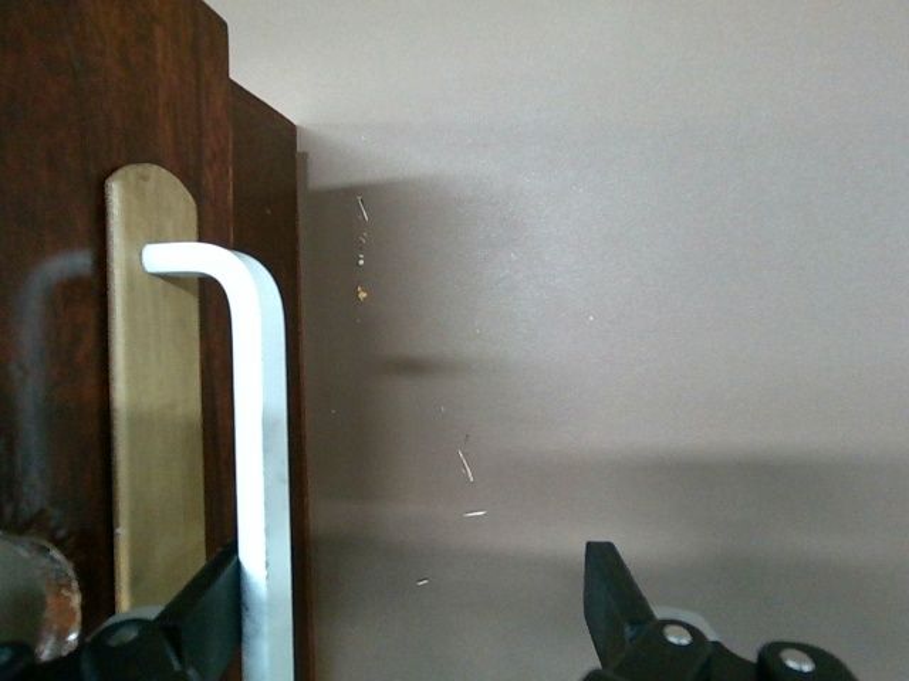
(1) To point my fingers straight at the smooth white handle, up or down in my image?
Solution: In the picture, up.
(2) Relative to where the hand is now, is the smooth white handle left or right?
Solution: Left, I think.
